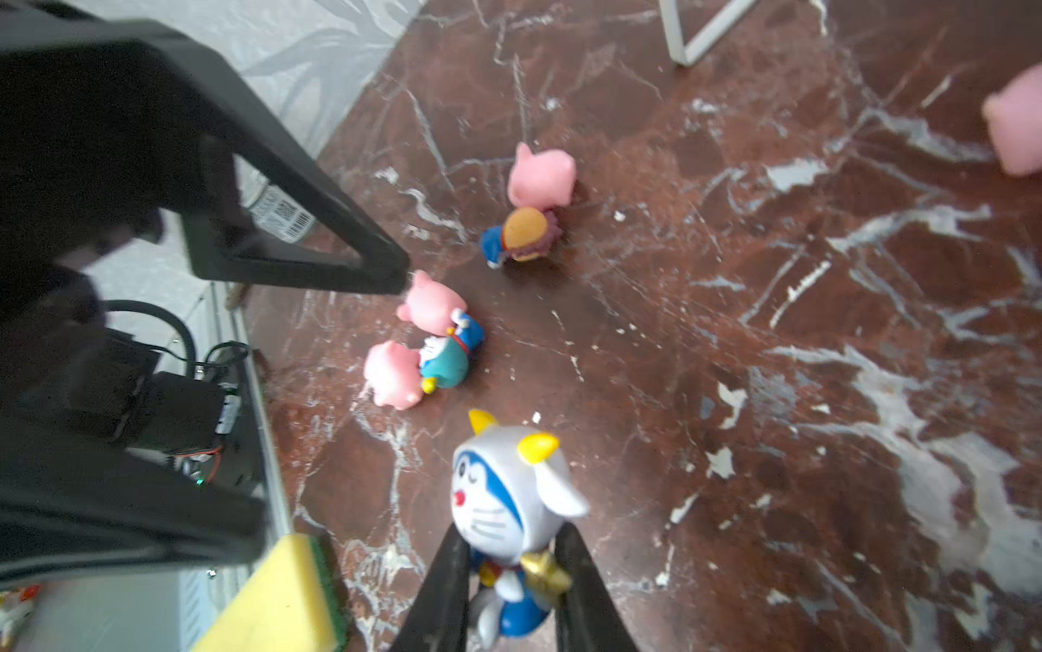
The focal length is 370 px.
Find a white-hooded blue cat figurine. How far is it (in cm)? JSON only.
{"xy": [515, 496], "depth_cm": 7.5}
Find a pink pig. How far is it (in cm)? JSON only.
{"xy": [540, 186], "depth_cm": 22.1}
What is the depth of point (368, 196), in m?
0.39
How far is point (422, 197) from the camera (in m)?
0.33
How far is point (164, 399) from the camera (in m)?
0.31
